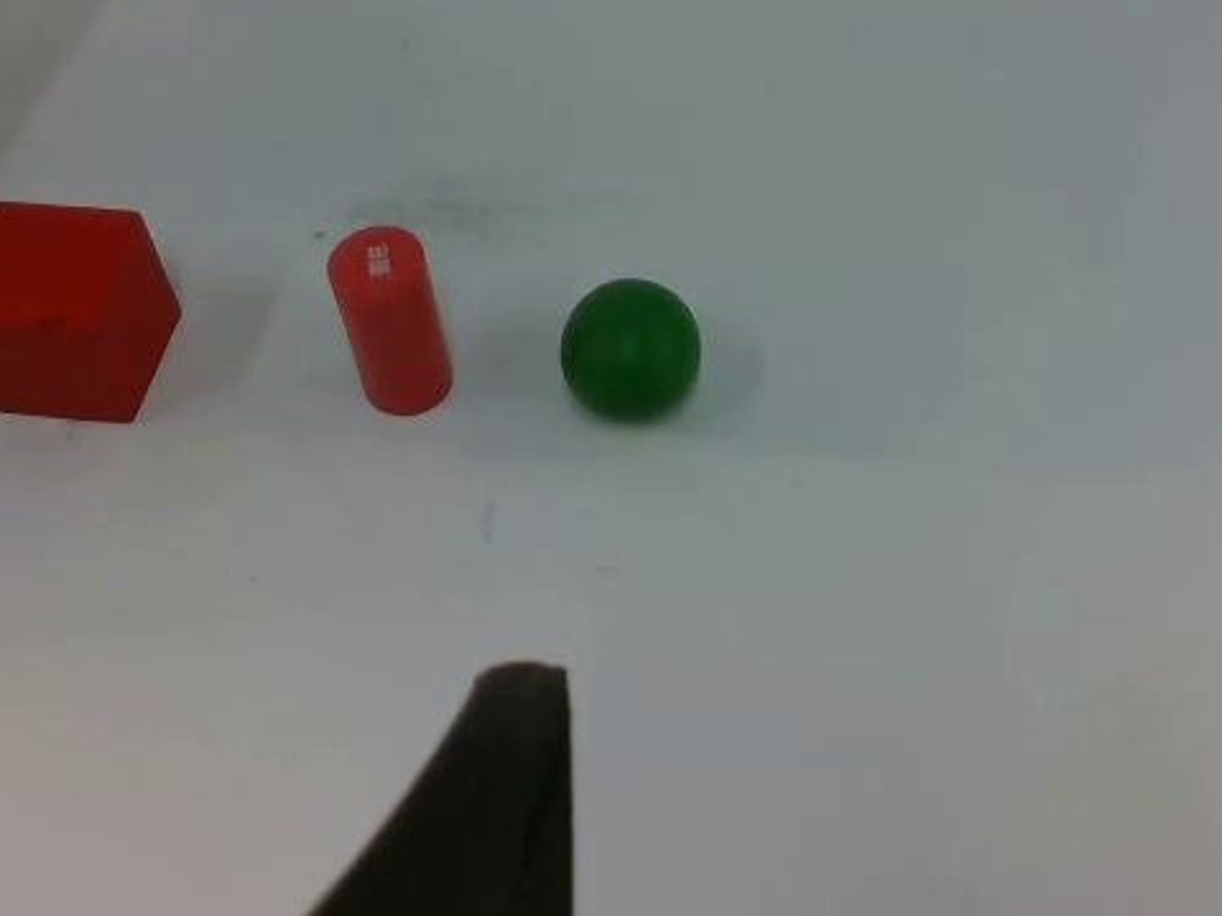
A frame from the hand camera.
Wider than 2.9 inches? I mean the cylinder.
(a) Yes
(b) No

(b) No

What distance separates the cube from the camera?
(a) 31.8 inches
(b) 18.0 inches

(b) 18.0 inches

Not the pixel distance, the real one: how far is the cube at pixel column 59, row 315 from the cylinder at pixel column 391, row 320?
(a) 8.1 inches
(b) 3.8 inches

(b) 3.8 inches

